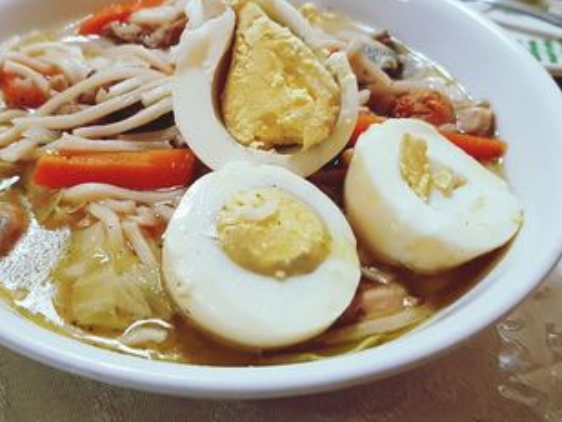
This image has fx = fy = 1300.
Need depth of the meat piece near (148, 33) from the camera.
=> Roughly 385 millimetres
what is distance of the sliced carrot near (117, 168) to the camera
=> Roughly 333 millimetres
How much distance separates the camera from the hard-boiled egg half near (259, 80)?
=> Roughly 314 millimetres
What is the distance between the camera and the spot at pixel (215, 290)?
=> Roughly 287 millimetres
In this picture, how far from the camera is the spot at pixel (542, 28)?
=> Roughly 426 millimetres
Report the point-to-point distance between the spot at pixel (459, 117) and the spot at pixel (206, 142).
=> Roughly 79 millimetres
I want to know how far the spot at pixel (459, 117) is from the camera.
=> Roughly 355 millimetres
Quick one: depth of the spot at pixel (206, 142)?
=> Roughly 317 millimetres
